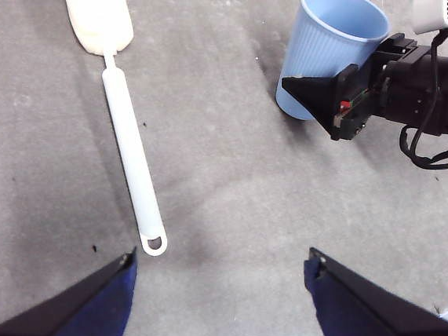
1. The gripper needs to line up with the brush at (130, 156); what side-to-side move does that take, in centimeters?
Looks like 7.3 centimeters to the left.
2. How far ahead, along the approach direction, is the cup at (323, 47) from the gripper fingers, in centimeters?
Roughly 21.7 centimeters.
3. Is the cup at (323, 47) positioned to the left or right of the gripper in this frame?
My answer: right.
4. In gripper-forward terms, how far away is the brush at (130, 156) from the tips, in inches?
6.3 inches or so.
